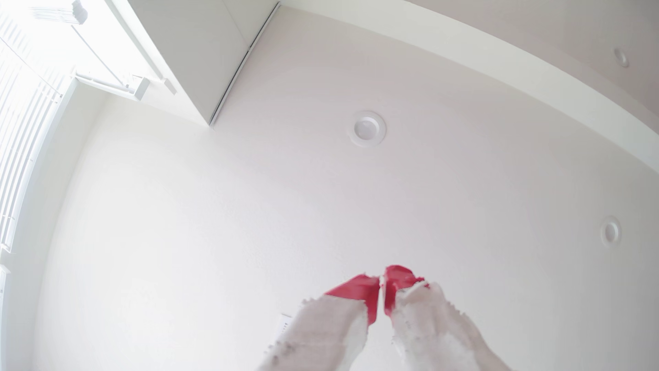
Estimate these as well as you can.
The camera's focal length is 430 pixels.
Q: How much distance separates the camera from the spot at <608, 226>? No need to be exact. Spell it out.
A: sixty-one centimetres
Q: From where this photo was taken, how far away is the spot at <616, 102>? No need to be exact. Spell it out.
A: fifty-seven centimetres
Q: distance camera the spot at <273, 30>
No need to be exact. Spell it out.
A: sixty-eight centimetres
Q: What depth would a depth sensor at the camera report for the spot at <538, 240>? No need to be exact. Spell it out.
A: sixty-one centimetres
Q: How far does the camera sit from the spot at <242, 182>? No need to be exact. Spell it out.
A: sixty-three centimetres
Q: What is the distance between the camera and the spot at <141, 188>? No need to be exact. Spell it out.
A: sixty-three centimetres
Q: Estimate how far from the lens the spot at <301, 66> is. No need to be exact. Spell it out.
A: sixty-seven centimetres
